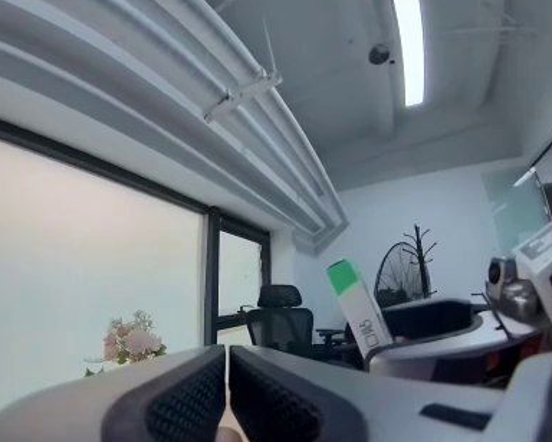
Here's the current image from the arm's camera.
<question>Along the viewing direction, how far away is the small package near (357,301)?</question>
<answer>0.15 m.</answer>
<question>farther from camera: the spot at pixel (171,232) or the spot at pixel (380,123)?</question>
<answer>The spot at pixel (380,123).</answer>
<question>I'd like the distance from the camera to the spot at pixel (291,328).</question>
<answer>1.55 m.</answer>
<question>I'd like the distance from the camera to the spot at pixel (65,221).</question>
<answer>0.73 m.</answer>
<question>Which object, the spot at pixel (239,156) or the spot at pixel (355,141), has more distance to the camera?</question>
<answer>The spot at pixel (355,141).</answer>
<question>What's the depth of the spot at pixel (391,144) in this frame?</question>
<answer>3.29 m.</answer>
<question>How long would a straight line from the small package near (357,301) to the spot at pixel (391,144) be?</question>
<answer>3.81 m.</answer>
